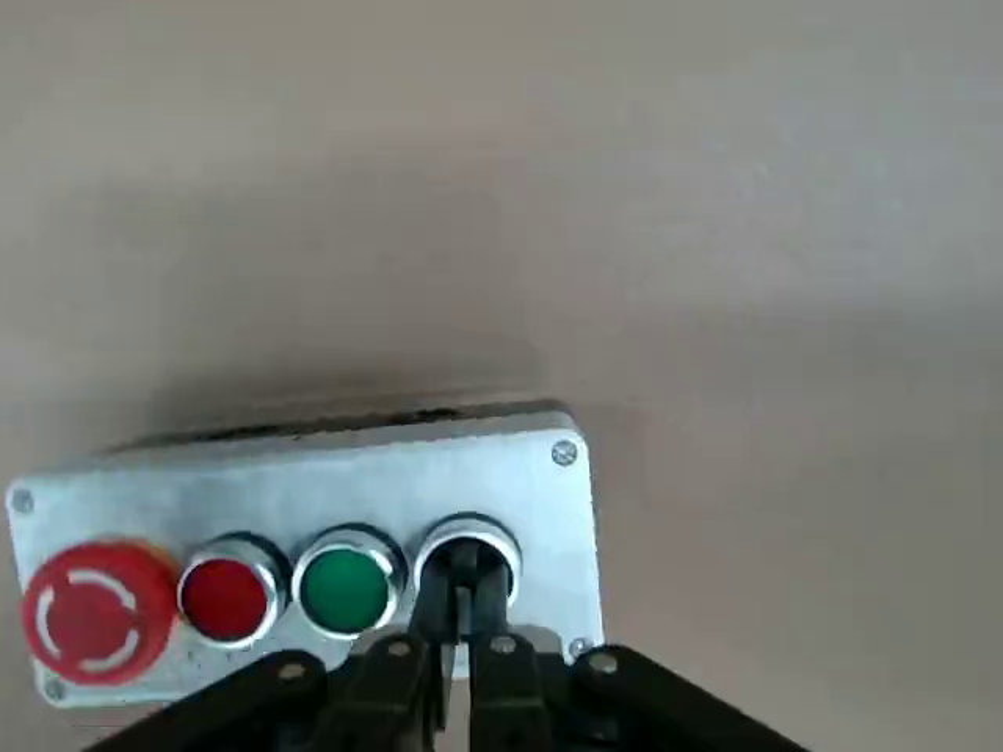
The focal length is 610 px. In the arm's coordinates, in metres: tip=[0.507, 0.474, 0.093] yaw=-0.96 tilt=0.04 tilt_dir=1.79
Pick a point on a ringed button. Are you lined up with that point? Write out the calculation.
Ringed button: at (505, 538)
Where the gripper would land: (490, 498)
Gap right in the picture ≈ 0.009 m
Gap up in the picture ≈ 0.012 m (measured in the arm's xy plane; from this camera angle, the point appears below the landing spot)
Picture right, in the arm's axes = (cos(yaw), sin(yaw)) = (cos(-0.96), sin(-0.96)) = (0.574, -0.819)
Picture up, in the arm's axes = (-sin(yaw), cos(yaw)) = (0.819, 0.574)
Move = gap right × picture right + gap up × picture up = 0.009 × (0.574, -0.819) + 0.012 × (0.819, 0.574) = (0.015, 0.000) m
Target = tip + move = (0.507, 0.474) + (0.015, 0.000) = (0.522, 0.474) m
Distance to move = √(0.015² + 0.000²) = 0.015 m
Lined up (within 0.02 m)? 0.015 < 0.02, so yes
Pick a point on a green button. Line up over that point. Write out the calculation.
Green button: at (347, 589)
Where the gripper would land: (490, 498)
Gap right in the picture ≈ -0.033 m
Gap up in the picture ≈ -0.001 m
Picture right, in the arm's axes = (cos(yaw), sin(yaw)) = (cos(-0.96), sin(-0.96)) = (0.574, -0.819)
Picture up, in the arm's axes = (-sin(yaw), cos(yaw)) = (0.819, 0.574)
Move = gap right × picture right + gap up × picture up = -0.033 × (0.574, -0.819) + (-0.001) × (0.819, 0.574) = (-0.020, 0.026) m
Target = tip + move = (0.507, 0.474) + (-0.020, 0.026) = (0.487, 0.500) m
Distance to move = √((-0.020)² + 0.026²) = 0.033 m
Lined up to begin with (within 0.02 m)? 0.033 ≥ 0.02, so no
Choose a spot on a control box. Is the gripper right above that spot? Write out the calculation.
Control box: at (378, 484)
Where the gripper would land: (490, 498)
Gap right in the picture ≈ -0.027 m
Gap up in the picture ≈ 0.025 m
Picture right, in the arm's axes = (cos(yaw), sin(yaw)) = (cos(-0.96), sin(-0.96)) = (0.574, -0.819)
Picture up, in the arm's axes = (-sin(yaw), cos(yaw)) = (0.819, 0.574)
Move = gap right × picture right + gap up × picture up = -0.027 × (0.574, -0.819) + 0.025 × (0.819, 0.574) = (0.005, 0.036) m
Target = tip + move = (0.507, 0.474) + (0.005, 0.036) = (0.512, 0.510) m
Distance to move = √(0.005² + 0.036²) = 0.036 m
Lined up (within 0.02 m)? 0.036 ≥ 0.02, so no
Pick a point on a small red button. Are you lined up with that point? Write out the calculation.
Small red button: at (232, 599)
Where the gripper would land: (490, 498)
Gap right in the picture ≈ -0.064 m
Gap up in the picture ≈ -0.005 m
Picture right, in the arm's axes = (cos(yaw), sin(yaw)) = (cos(-0.96), sin(-0.96)) = (0.574, -0.819)
Picture up, in the arm's axes = (-sin(yaw), cos(yaw)) = (0.819, 0.574)
Move = gap right × picture right + gap up × picture up = -0.064 × (0.574, -0.819) + (-0.005) × (0.819, 0.574) = (-0.041, 0.050) m
Target = tip + move = (0.507, 0.474) + (-0.041, 0.050) = (0.466, 0.524) m
Distance to move = √((-0.041)² + 0.050²) = 0.065 m
Lined up (within 0.02 m)? 0.065 ≥ 0.02, so no
